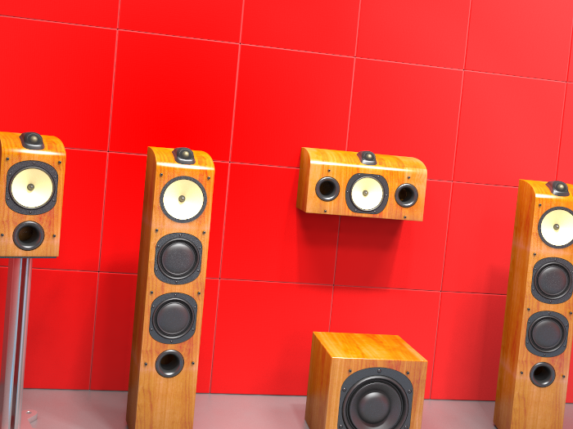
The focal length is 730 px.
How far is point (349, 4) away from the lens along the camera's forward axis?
10.1ft

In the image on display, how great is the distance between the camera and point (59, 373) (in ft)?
10.0

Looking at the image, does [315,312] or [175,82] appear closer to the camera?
[175,82]

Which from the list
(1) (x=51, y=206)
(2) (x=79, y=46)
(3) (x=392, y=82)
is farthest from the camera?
(3) (x=392, y=82)

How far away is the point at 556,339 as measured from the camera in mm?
2799

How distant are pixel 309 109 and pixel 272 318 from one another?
92 centimetres

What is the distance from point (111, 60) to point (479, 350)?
2066 millimetres

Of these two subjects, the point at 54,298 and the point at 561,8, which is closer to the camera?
the point at 54,298

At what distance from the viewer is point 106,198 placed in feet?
9.85

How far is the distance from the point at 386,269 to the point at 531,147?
0.87 metres

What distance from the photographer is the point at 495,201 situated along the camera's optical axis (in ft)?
10.7

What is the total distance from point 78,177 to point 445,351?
5.85 ft

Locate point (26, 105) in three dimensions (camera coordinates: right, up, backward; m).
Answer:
(-1.04, 0.44, -2.91)

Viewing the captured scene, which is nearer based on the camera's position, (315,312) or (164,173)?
(164,173)

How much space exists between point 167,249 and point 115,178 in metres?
0.63

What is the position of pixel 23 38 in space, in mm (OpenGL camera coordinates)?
(-1045, 699, -2884)

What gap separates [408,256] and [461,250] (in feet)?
0.81

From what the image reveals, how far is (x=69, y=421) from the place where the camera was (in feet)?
8.99

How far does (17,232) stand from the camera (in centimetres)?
242

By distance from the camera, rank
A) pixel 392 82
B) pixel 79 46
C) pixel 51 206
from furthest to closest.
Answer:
pixel 392 82 > pixel 79 46 > pixel 51 206

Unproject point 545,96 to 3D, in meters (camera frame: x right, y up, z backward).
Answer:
(1.18, 0.54, -3.26)

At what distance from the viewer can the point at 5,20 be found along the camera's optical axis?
2.87m

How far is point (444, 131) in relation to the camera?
3201 millimetres
